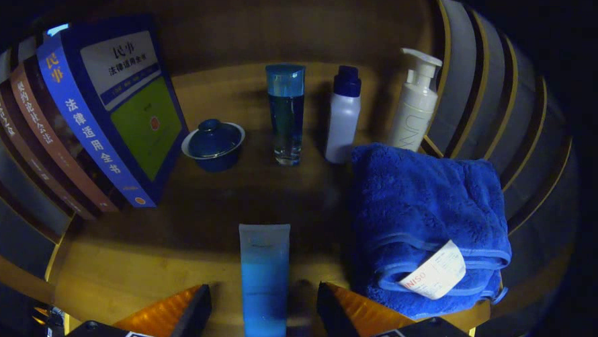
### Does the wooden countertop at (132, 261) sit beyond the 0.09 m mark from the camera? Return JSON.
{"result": true}

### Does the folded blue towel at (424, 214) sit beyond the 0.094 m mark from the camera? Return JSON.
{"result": true}

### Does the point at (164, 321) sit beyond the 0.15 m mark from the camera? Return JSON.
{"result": false}

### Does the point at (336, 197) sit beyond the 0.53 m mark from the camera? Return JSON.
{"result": false}

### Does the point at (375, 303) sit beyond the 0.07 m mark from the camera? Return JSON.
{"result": true}

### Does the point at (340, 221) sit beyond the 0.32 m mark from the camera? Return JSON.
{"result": false}

